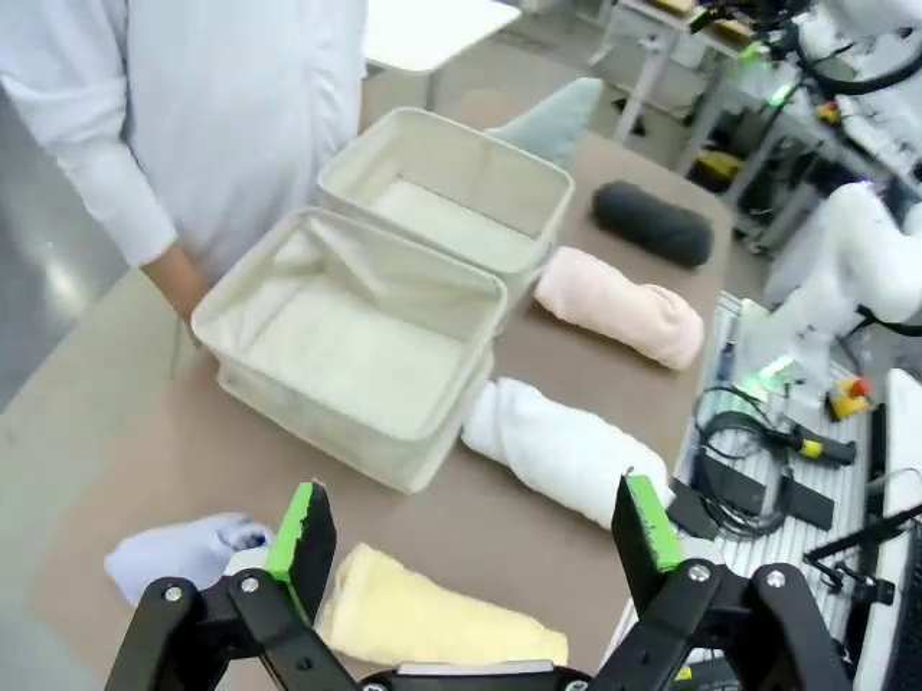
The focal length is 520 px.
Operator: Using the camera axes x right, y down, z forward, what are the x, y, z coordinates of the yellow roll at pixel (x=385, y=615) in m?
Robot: (-0.067, 0.237, 0.425)
